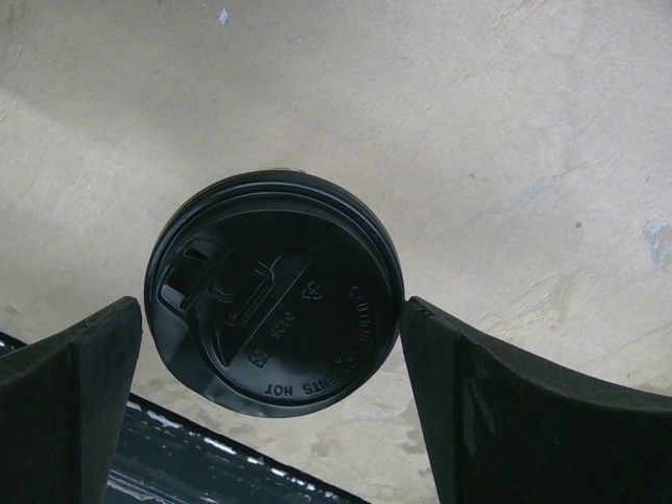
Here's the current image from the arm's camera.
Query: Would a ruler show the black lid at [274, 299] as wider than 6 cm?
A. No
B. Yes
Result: B. Yes
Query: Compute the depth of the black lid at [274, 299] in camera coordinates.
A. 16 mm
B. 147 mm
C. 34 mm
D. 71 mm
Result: B. 147 mm
